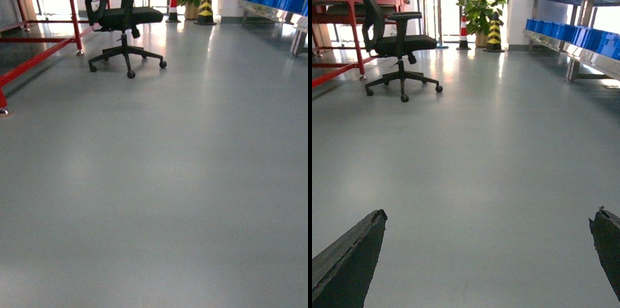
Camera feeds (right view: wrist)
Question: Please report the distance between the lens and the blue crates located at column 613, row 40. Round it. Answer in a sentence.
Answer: The blue crates located at column 613, row 40 sit about 168 centimeters away.

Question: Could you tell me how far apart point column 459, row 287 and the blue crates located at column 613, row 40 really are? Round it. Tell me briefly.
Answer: Roughly 177 centimeters in a straight line.

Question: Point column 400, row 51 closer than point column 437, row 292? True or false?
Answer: false

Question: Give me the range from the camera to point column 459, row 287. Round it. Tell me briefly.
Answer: 70 centimeters from the camera.

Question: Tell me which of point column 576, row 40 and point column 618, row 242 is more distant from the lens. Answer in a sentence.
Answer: Point column 576, row 40 is further away.

